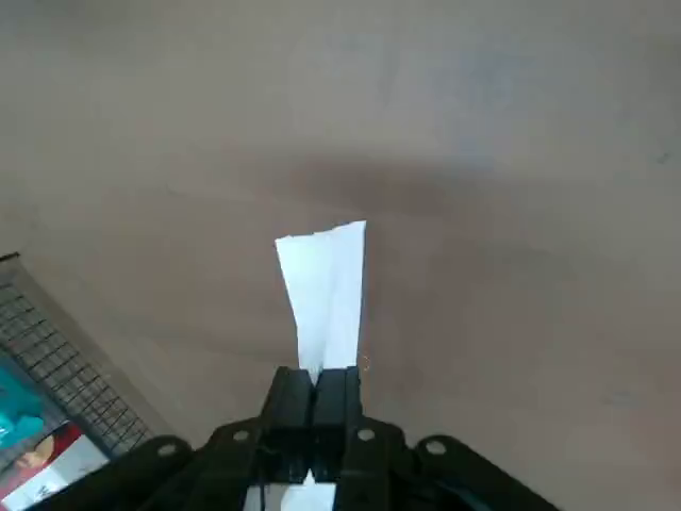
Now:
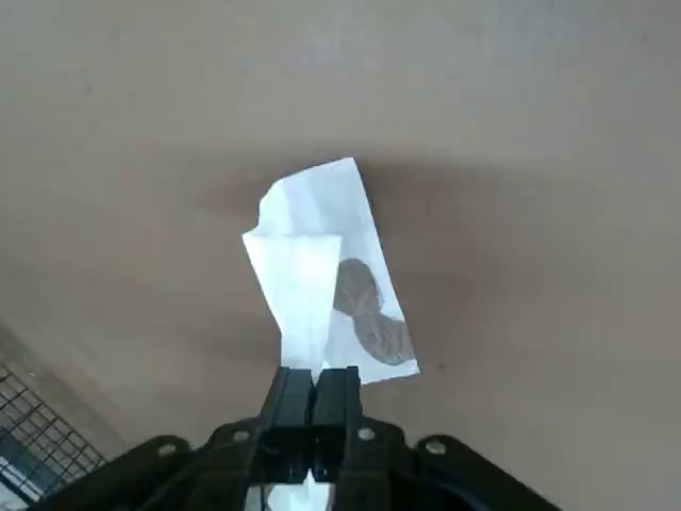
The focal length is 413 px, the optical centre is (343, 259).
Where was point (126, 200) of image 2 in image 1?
[188, 262]
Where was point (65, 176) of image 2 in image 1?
[148, 244]
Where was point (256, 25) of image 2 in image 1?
[282, 161]
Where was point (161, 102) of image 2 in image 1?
[217, 203]
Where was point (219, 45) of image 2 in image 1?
[257, 171]
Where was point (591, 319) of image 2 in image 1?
[501, 358]
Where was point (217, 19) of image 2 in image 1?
[257, 156]
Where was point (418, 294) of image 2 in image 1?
[384, 335]
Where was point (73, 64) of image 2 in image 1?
[162, 176]
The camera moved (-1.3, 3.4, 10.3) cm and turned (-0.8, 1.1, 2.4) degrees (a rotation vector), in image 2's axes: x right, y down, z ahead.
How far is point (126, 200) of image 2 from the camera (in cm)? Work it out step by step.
Match in image 1: (188, 262)
Lens distortion: small
Without the rotation = (188, 262) rotated by (0.8, -1.1, -2.4) degrees = (179, 263)
Disparity in y = 263 − 200 = 63 px
Pixels from centre = 263 − 259 = 4 px
Depth = (focal length × move down − pixels from centre × move ahead) ÷ disparity = (413 × 3.4 − 4 × 10.3) ÷ 63 = (1404.2 − 41.2) ÷ 63 = 1363 ÷ 63 = 21.6 cm
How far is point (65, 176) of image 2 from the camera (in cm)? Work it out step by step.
Match in image 1: (148, 244)
Lens distortion: small
Without the rotation = (148, 244) rotated by (0.8, -1.1, -2.4) degrees = (138, 246)
Disparity in x = 138 − 65 = 73 px
Pixels from centre = 138 − 343 = -205 px
Depth = (focal length × move right − pixels from centre × move ahead) ÷ disparity = (413 × (-1.3) − (-205) × 10.3) ÷ 73 = (-536.9 − (-2111.5)) ÷ 73 = 1574.6 ÷ 73 = 21.6 cm
